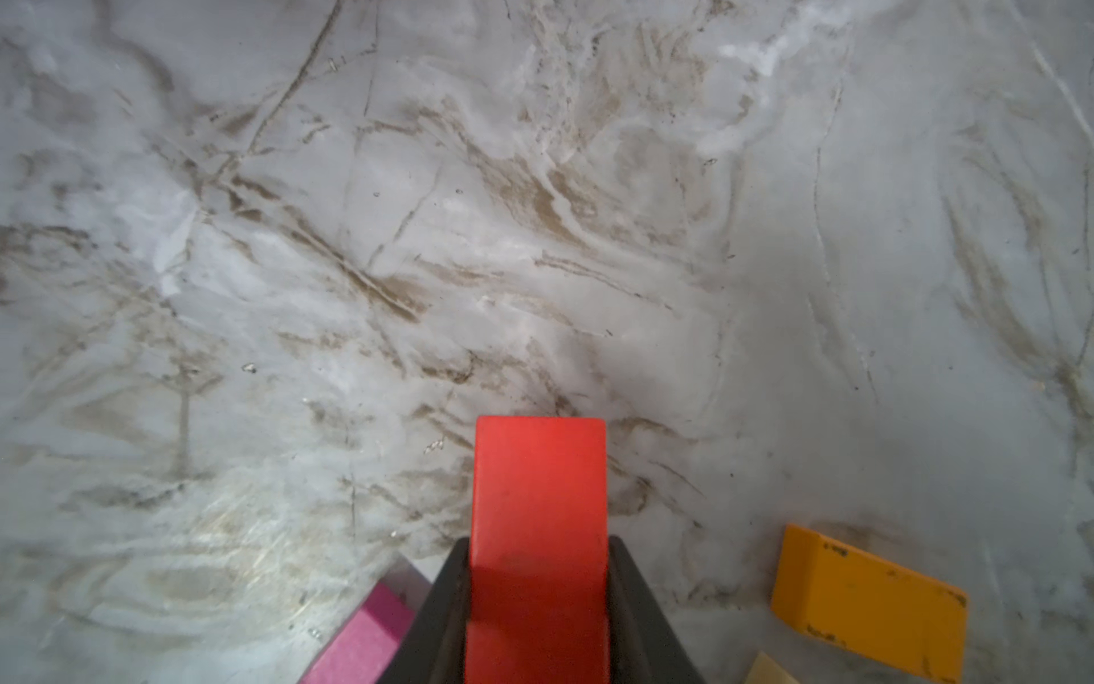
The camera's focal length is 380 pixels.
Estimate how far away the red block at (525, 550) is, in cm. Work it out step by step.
Physical size ≈ 2.9 cm
Opposite edges: (470, 550), (607, 550)
Size in pixels = 607 - 470 = 137 px
Distance = focal length * physical size / size in pixels = 380 * 2.9 / 137 = 8.0 cm
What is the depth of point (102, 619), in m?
0.11
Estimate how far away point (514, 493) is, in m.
0.08
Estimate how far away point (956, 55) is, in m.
0.18
